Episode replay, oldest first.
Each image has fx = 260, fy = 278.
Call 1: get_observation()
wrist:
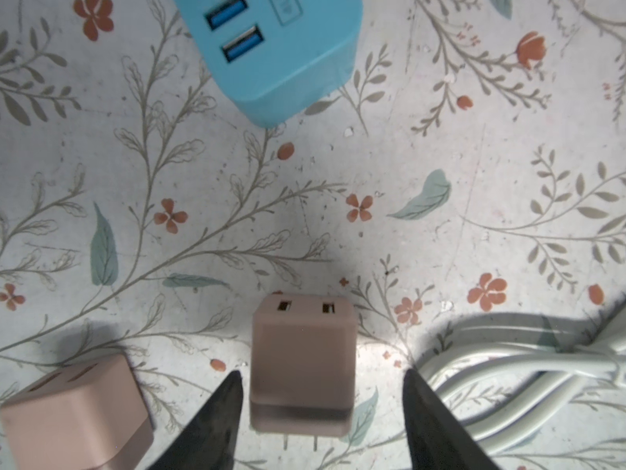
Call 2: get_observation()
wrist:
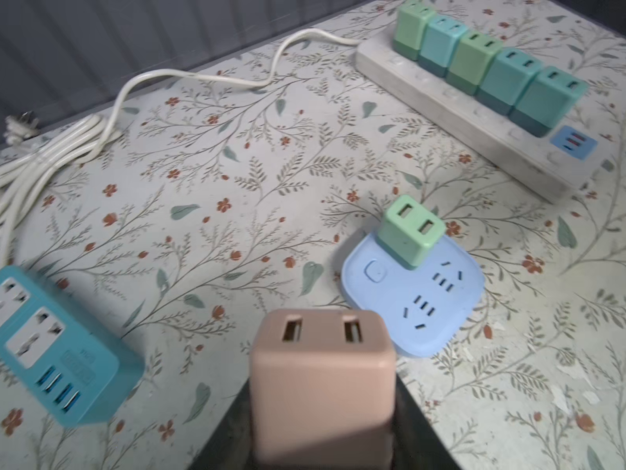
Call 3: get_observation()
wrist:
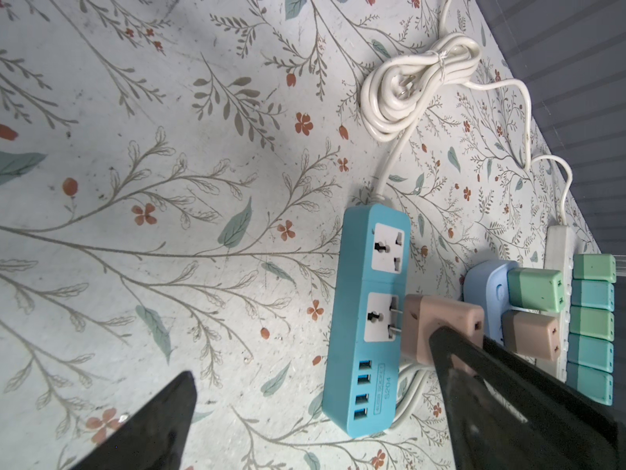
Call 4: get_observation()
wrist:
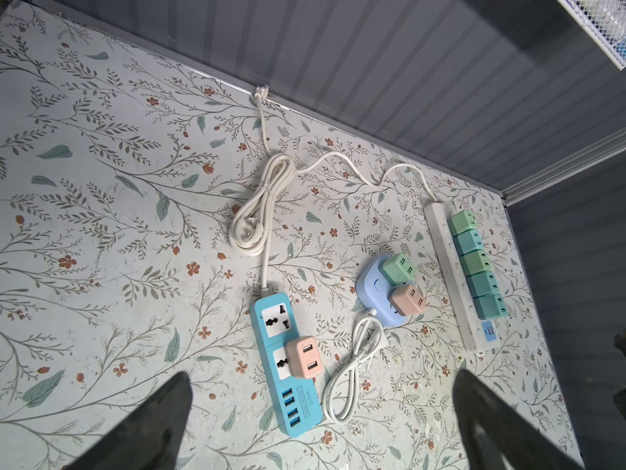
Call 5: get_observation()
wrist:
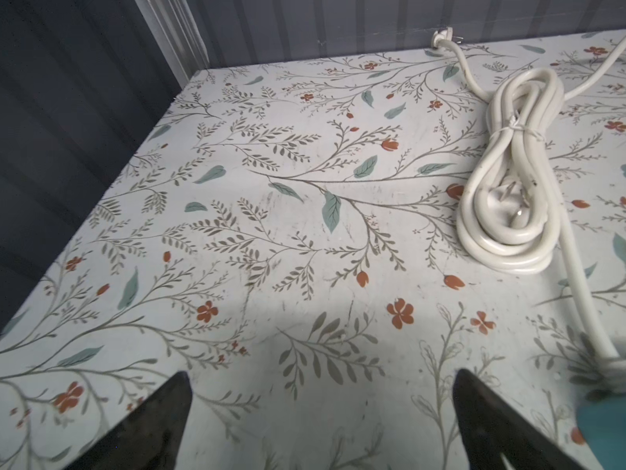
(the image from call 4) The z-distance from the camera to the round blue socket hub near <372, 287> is 43.6 cm.
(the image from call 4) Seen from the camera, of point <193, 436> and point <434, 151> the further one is point <434, 151>.
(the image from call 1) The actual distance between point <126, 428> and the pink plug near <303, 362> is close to 8.9 cm.
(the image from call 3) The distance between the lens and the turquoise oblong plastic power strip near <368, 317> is 19.9 cm.
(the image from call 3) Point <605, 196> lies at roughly 55.7 cm from the camera.
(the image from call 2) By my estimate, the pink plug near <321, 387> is 6.9 cm from the camera.
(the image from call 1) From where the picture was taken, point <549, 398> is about 12.0 cm away.
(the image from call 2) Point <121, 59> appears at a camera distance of 39.4 cm.
